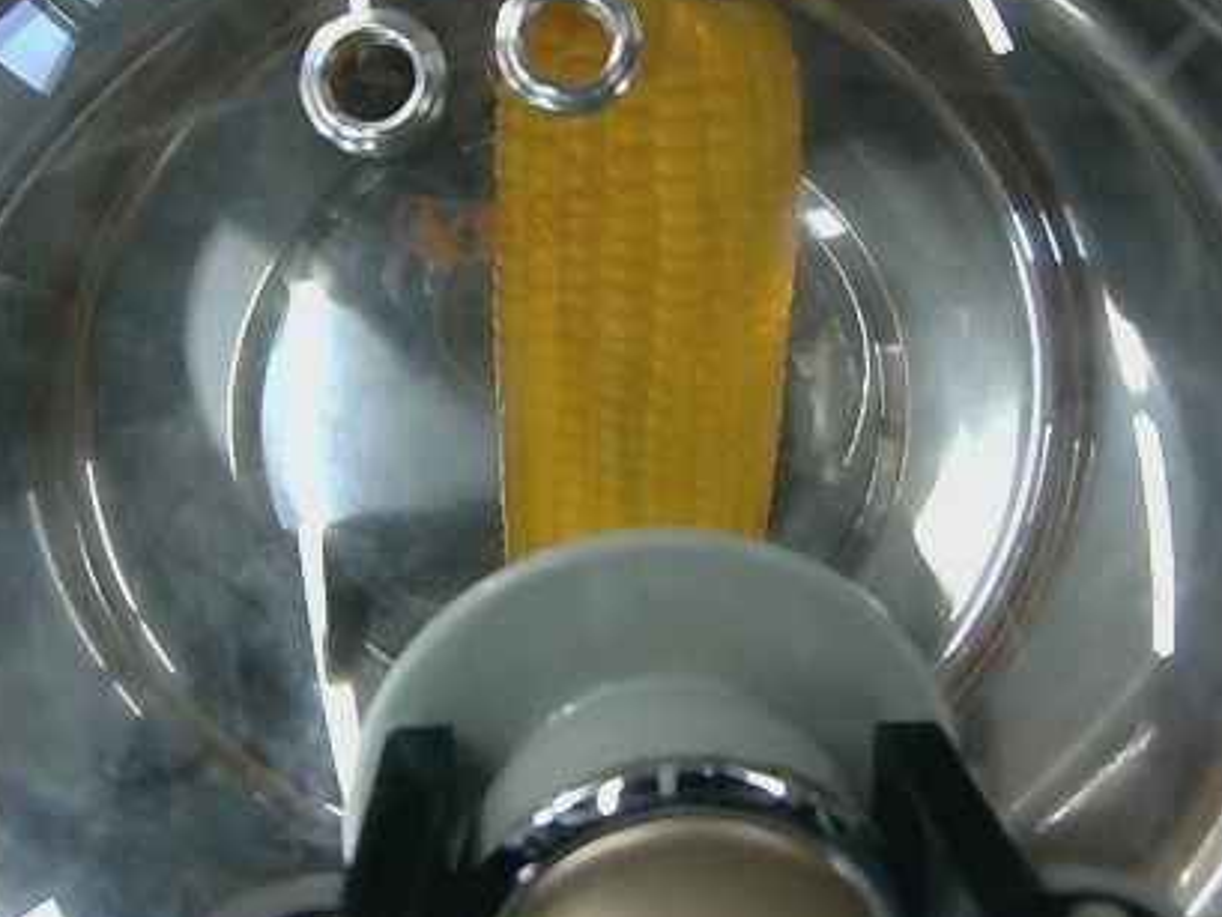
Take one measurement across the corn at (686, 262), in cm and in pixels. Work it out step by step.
Real span ≈ 4.7 cm
Edge pixels: (494, 262), (793, 262)
Span in the image = 793 - 494 = 299 px
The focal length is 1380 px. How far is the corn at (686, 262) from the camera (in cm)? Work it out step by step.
Depth = focal length · real span / span in the image = 1380 · 4.7 / 299 = 21.7 cm
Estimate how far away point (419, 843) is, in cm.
12.9
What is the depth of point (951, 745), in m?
0.147
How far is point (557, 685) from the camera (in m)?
0.146
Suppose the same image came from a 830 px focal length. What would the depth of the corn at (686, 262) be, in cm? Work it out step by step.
Depth = focal length · real span / span in the image = 830 · 4.7 / 299 = 13.0 cm
